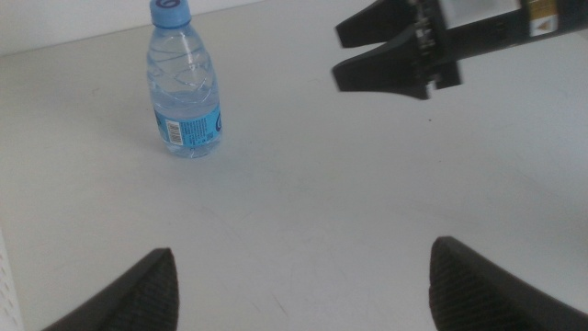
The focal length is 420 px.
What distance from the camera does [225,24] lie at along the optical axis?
0.641 meters

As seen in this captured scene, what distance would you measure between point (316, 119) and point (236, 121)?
0.317 feet

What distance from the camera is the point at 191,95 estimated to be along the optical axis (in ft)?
1.295

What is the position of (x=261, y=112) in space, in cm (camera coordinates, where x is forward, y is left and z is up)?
(51.1, 4.0, 6.4)

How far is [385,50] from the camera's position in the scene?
0.303 metres

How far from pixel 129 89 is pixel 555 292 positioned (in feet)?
1.669

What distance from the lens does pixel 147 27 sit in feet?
2.044

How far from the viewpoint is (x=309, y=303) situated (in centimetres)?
35.0

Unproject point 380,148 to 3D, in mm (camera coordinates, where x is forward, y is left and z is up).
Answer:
(478, -100, 19)

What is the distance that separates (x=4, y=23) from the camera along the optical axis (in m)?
0.526

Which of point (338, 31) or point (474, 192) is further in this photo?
point (474, 192)

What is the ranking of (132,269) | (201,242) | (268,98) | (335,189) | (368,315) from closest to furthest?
(132,269) < (368,315) < (201,242) < (335,189) < (268,98)

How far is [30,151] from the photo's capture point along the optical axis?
0.447 m

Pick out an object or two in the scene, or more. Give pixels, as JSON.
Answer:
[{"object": "water bottle", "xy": [185, 85]}]

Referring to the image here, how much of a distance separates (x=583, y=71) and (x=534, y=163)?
0.240m

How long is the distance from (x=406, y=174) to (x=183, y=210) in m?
0.238

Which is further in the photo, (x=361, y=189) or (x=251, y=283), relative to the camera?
(x=361, y=189)

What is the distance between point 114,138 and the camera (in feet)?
1.532
